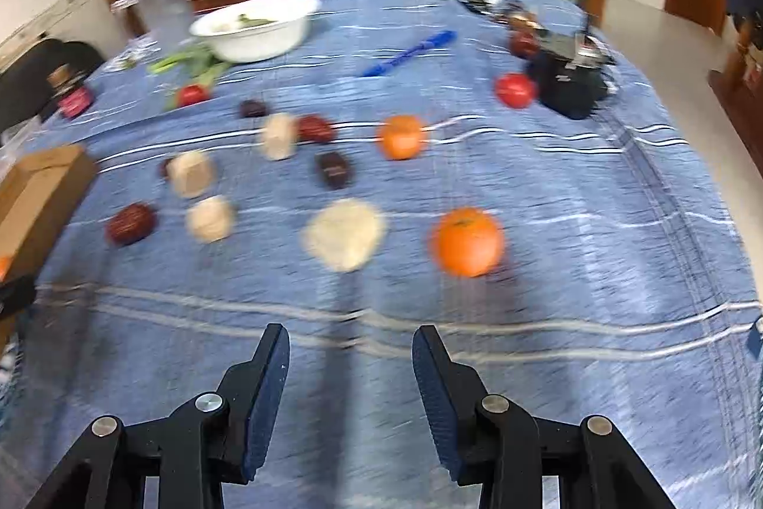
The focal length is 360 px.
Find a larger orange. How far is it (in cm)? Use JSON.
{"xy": [466, 243], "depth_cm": 16.9}
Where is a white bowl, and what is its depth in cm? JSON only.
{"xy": [287, 9], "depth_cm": 39.4}
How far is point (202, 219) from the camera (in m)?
0.222
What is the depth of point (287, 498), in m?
0.130
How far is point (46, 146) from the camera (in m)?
0.401
